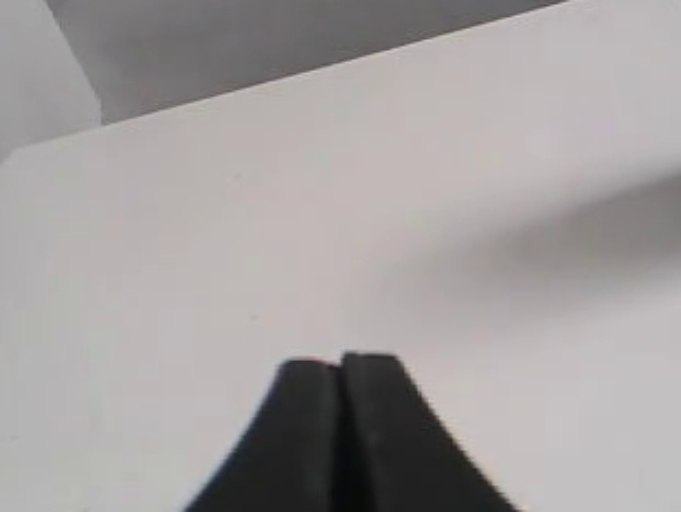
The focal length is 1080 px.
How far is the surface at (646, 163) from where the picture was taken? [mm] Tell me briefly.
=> The estimated depth of the surface at (646, 163) from the camera is 477mm.
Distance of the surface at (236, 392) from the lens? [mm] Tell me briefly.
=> The depth of the surface at (236, 392) is 454mm.
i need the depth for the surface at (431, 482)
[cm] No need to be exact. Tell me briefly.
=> The estimated depth of the surface at (431, 482) from the camera is 9cm.
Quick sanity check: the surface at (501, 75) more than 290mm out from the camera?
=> yep
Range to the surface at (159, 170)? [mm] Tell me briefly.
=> The camera is separated from the surface at (159, 170) by 653mm.
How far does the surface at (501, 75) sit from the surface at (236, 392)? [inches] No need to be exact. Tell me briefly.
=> The Euclidean distance from the surface at (236, 392) to the surface at (501, 75) measures 10in.
